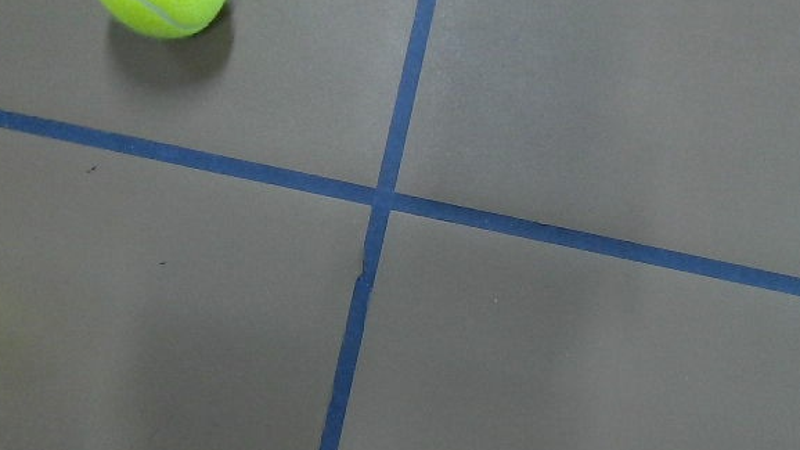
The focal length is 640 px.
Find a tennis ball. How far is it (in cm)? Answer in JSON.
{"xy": [165, 6], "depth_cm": 31.2}
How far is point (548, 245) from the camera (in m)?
0.357
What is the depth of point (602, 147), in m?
0.363
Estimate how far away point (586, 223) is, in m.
0.359
